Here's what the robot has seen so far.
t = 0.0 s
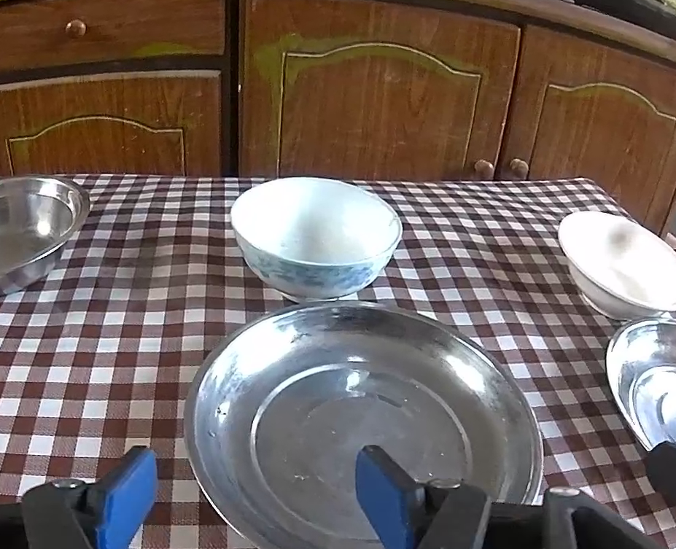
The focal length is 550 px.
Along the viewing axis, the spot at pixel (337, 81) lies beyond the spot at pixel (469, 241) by 15 centimetres.
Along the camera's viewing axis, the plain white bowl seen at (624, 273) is 52 centimetres out.
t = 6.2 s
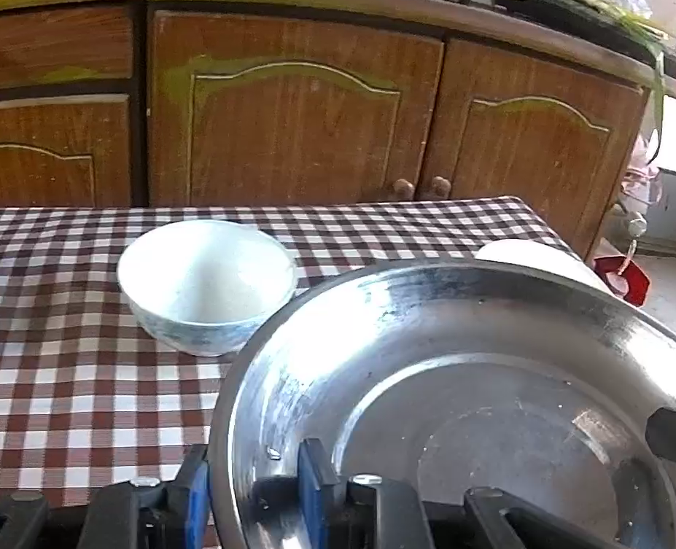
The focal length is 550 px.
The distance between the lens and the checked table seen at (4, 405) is 32 centimetres.
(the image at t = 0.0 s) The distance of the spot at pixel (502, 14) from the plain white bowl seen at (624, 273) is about 38 centimetres.
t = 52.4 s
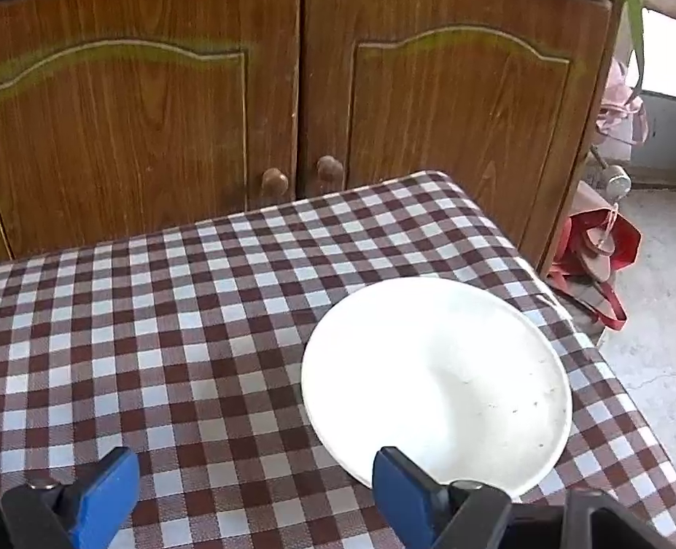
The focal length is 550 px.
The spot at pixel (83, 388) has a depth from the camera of 31 centimetres.
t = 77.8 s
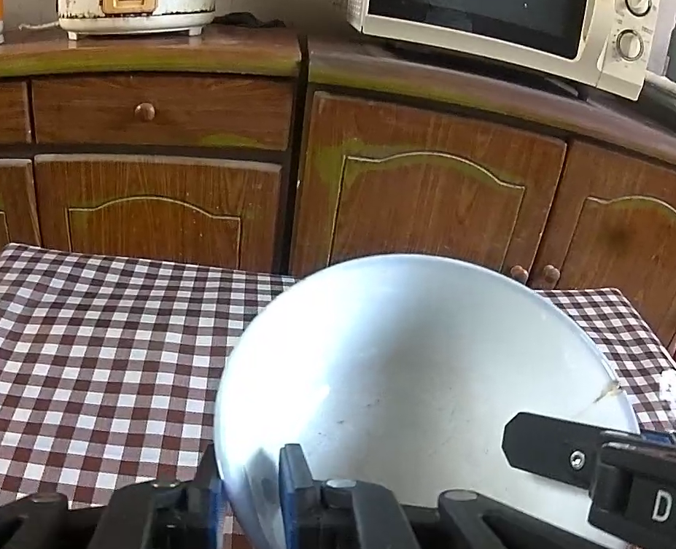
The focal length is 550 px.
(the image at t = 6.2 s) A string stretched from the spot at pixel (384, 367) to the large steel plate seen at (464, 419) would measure 4 centimetres.
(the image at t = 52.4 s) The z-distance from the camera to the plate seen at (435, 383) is 34 centimetres.
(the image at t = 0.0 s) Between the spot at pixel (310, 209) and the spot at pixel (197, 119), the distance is 34 centimetres.
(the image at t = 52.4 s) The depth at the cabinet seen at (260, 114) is 52 centimetres.
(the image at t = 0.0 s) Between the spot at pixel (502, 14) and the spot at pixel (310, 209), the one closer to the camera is the spot at pixel (310, 209).
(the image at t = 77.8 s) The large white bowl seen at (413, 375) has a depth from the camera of 19 centimetres.
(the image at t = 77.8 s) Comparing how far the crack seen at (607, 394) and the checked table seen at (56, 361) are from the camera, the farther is the checked table.
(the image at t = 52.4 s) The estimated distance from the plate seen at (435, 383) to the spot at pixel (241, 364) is 13 centimetres.
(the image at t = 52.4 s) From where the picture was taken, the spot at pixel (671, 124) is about 157 centimetres away.
